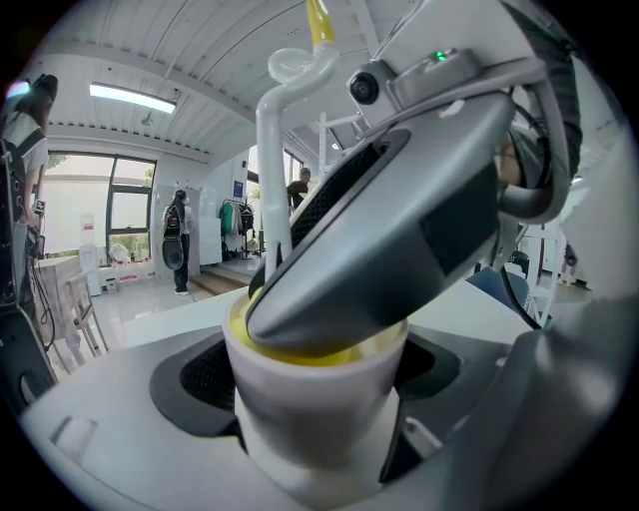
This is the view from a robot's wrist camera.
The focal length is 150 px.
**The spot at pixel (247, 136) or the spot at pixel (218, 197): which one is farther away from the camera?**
The spot at pixel (218, 197).

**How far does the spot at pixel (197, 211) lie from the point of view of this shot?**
About 2.60 metres.

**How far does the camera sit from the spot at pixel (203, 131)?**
About 1.96 metres.

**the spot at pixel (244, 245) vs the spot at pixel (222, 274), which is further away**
The spot at pixel (244, 245).

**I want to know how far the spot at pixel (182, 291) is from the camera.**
About 1.86 metres.

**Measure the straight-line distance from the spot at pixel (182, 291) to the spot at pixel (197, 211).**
About 1.71 metres.

